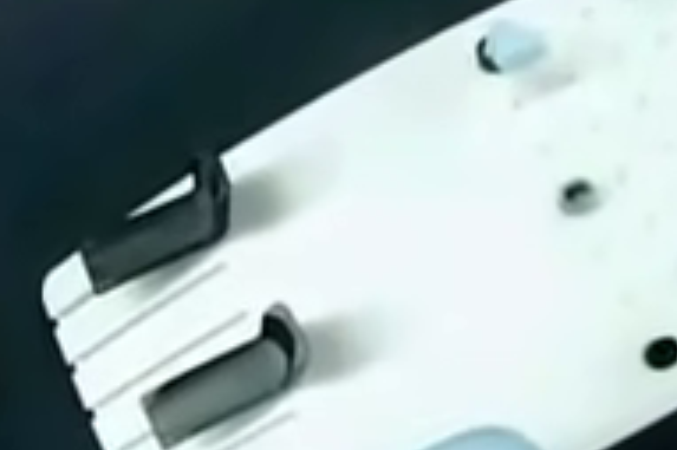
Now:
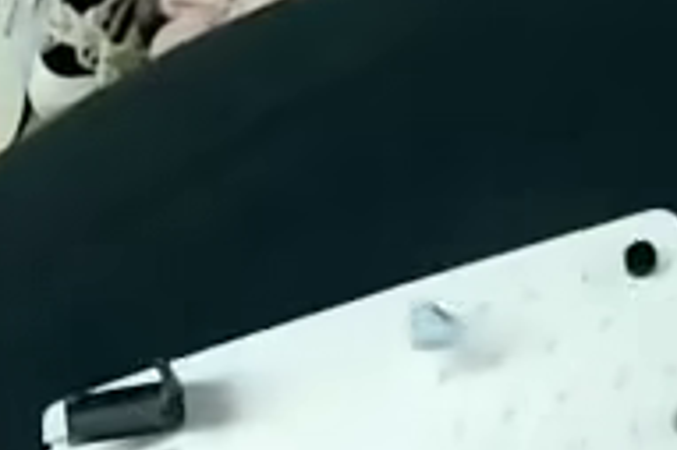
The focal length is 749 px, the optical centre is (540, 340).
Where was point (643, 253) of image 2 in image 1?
out of view
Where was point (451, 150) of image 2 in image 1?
out of view
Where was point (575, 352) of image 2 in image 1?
[644, 59]
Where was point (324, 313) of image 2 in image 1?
[368, 73]
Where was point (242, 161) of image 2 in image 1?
out of view
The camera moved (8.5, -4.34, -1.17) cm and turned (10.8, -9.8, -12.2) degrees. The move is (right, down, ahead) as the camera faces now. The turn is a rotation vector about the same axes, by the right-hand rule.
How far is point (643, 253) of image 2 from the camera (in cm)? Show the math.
Same point in image 1: out of view, so can't triangulate
Depth by eye ≈ 26.8 cm
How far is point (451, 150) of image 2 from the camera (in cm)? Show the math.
Same point in image 1: out of view, so can't triangulate
Depth by eye ≈ 30.5 cm
